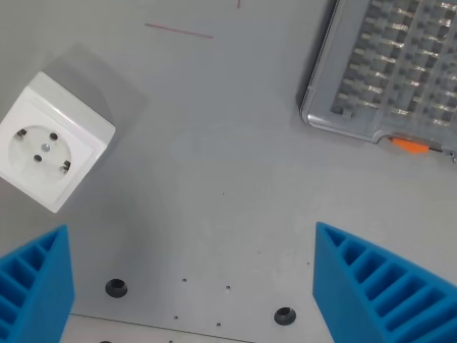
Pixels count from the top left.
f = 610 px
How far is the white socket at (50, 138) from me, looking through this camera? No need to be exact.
The white socket at (50, 138) sits about 41 cm away.
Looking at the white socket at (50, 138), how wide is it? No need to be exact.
Close to 6 cm.
